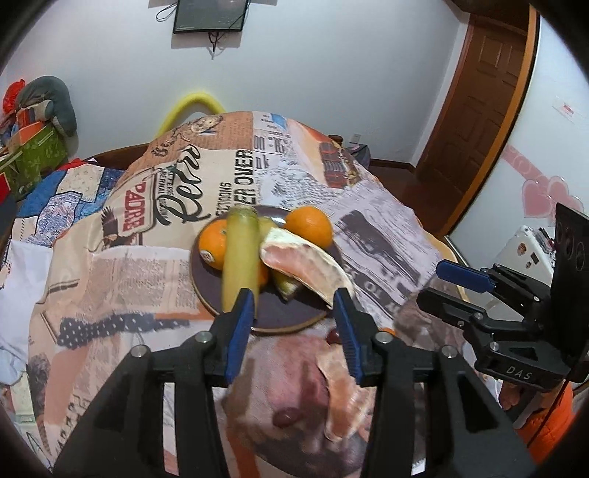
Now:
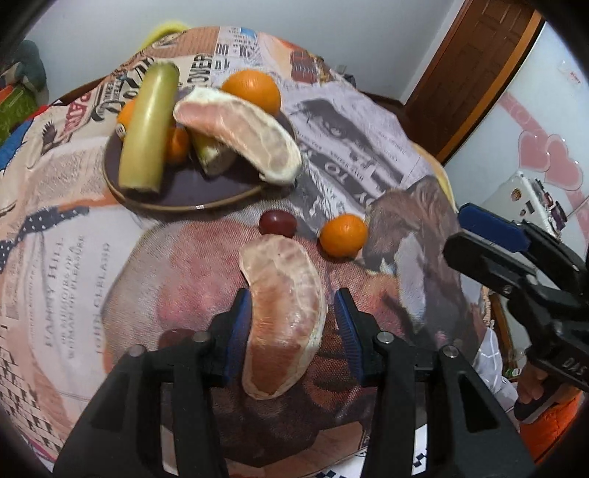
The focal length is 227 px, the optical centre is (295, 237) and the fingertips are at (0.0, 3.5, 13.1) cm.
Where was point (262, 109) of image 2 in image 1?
[322, 249]
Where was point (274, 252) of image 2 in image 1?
[340, 357]
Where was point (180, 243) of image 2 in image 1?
[275, 353]
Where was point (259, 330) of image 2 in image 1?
[335, 403]
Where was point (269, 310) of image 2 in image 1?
[341, 392]
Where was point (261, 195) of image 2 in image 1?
[326, 316]
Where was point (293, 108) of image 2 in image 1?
[336, 228]
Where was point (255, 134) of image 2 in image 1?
[322, 275]
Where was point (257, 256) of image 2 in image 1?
[330, 360]
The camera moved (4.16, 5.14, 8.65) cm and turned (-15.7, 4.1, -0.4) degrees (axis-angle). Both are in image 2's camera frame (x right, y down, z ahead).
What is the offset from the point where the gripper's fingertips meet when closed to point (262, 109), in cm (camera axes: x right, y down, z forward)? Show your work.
Same point in image 1: (322, 249)
Lens distortion: too large to triangulate
Depth ≈ 18.0 cm
Right of the camera ≈ -2.9 cm
Down from the camera ≈ -11.5 cm
Offset = (right, down, depth) − fingertips = (-2.9, -11.5, 18.0) − (0.0, 3.5, 13.1) = (-2.9, -15.0, 4.9) cm
Between the fingers? no
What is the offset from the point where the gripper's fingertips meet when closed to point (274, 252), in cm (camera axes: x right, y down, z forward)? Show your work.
Same point in image 1: (340, 357)
Lens distortion: too large to triangulate
Depth ≈ 13.8 cm
Right of the camera = (x − centre x) × depth ÷ focal length = (274 − 295) × 13.8 ÷ 227 = -1.3 cm
Down from the camera = (y − centre y) × depth ÷ focal length = (252 − 237) × 13.8 ÷ 227 = 0.9 cm
Offset = (right, down, depth) − fingertips = (-1.3, 0.9, 13.8) − (0.0, 3.5, 13.1) = (-1.3, -2.6, 0.7) cm
Between the fingers? no
